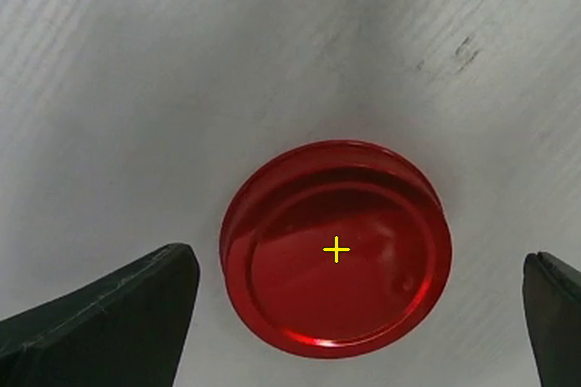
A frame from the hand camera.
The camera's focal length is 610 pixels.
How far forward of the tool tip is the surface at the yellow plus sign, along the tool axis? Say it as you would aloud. One centimetre.
